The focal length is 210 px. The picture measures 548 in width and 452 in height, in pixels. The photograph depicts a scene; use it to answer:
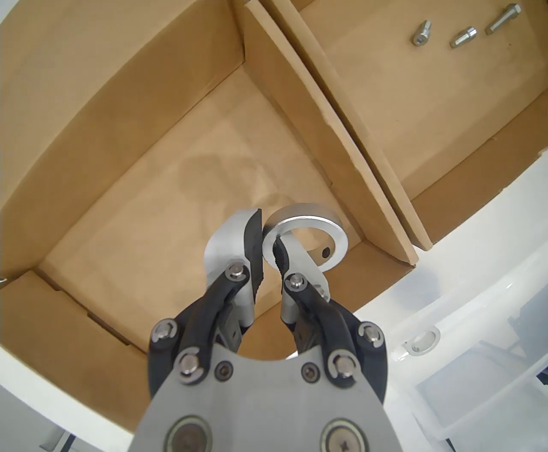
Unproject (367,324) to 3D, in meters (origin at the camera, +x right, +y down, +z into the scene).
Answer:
(0.038, 0.036, 0.077)

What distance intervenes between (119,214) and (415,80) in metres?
0.306

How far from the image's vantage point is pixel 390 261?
7.04 inches

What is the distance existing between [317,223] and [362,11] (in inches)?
7.75

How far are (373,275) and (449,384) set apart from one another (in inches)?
9.66

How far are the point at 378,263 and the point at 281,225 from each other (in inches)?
4.92

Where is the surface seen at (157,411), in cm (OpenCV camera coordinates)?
(-2.8, 4.7, 4.9)

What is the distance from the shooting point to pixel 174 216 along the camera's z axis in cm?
19.7

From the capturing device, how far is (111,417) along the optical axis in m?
0.181

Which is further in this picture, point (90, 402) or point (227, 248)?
point (90, 402)

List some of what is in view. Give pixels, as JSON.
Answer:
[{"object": "metal ring", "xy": [305, 218]}]

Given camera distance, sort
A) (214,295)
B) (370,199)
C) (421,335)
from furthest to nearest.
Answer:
1. (421,335)
2. (370,199)
3. (214,295)

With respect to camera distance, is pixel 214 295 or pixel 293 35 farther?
pixel 293 35

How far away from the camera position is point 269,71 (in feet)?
0.453

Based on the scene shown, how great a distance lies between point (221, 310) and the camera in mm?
74

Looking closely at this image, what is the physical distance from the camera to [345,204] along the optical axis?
0.667ft

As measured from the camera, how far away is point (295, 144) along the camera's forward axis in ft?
0.608

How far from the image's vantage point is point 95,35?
0.116 meters
